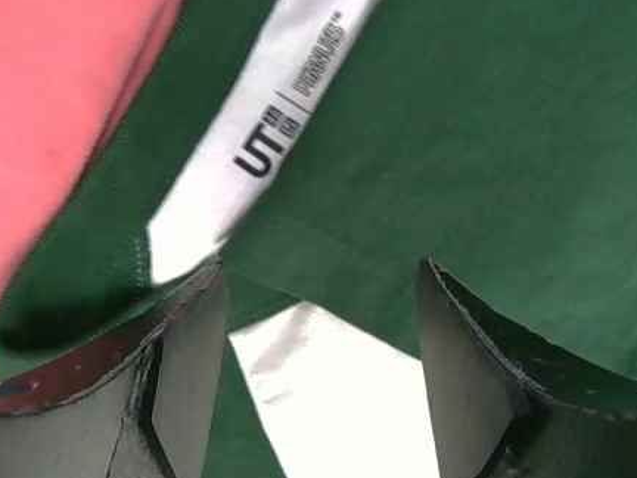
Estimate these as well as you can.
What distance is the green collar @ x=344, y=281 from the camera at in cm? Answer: 18.8 cm
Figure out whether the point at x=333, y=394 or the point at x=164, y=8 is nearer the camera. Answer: The point at x=164, y=8
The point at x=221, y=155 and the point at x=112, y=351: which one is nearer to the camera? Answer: The point at x=112, y=351
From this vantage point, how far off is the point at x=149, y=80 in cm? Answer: 14.5 cm
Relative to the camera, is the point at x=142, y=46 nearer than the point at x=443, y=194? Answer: Yep
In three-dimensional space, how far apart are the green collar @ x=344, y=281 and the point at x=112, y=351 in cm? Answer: 10.5 cm
